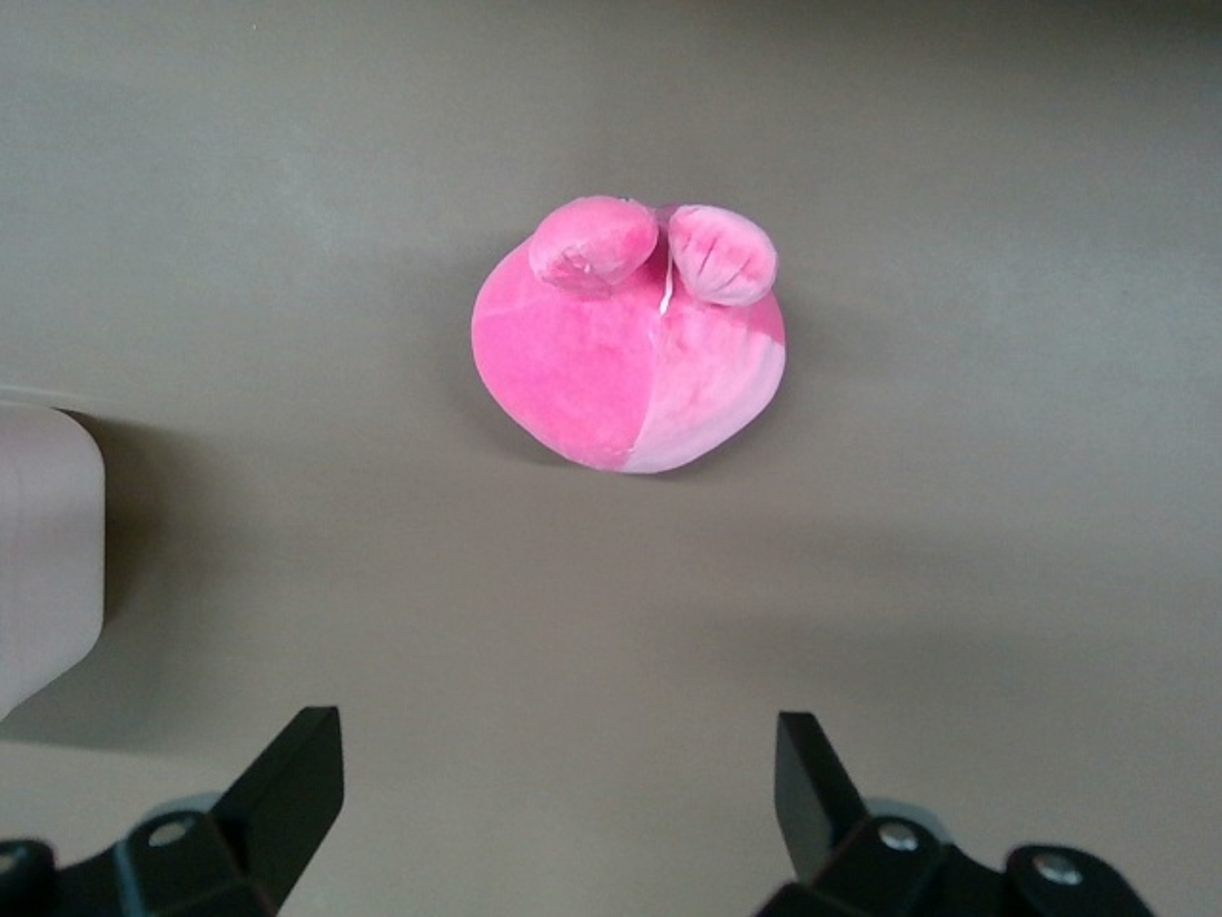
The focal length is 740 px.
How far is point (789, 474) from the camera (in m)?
0.52
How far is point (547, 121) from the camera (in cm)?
48.7
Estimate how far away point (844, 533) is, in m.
0.53
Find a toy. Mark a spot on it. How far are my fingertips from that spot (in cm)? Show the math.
Where the fingertips would meet: pixel (567, 730), depth ~ 16.4 cm
Toy: pixel (631, 329), depth ~ 36.7 cm
Forward = object depth - fingertip depth = 36.7 - 16.4 = 20.3 cm
Right of the fingertips ~ 1.8 cm
Down from the fingertips ~ -12.5 cm
Distance = sqrt(forward**2 + right**2 + down**2) = sqrt(20.3**2 + 1.8**2 + (-12.5)**2) = 23.9 cm
